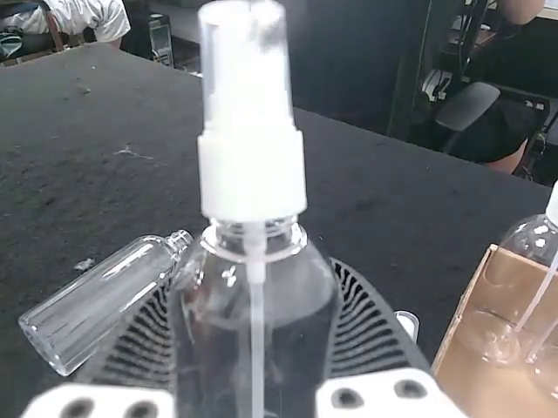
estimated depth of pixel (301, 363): 97 millimetres
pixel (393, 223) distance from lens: 328 millimetres
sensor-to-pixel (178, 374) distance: 91 millimetres
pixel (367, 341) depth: 93 millimetres
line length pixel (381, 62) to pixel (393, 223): 394 millimetres
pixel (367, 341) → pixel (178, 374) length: 44 millimetres
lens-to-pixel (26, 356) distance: 227 millimetres
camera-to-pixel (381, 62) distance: 631 millimetres
